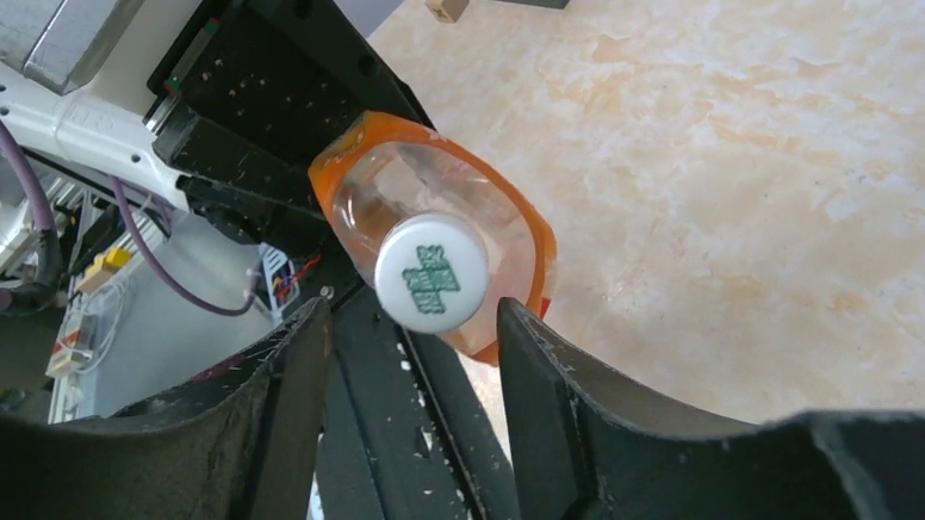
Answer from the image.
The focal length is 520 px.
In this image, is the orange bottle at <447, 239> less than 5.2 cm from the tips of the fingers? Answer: yep
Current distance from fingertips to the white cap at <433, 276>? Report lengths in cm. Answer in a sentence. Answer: That's about 2.2 cm.
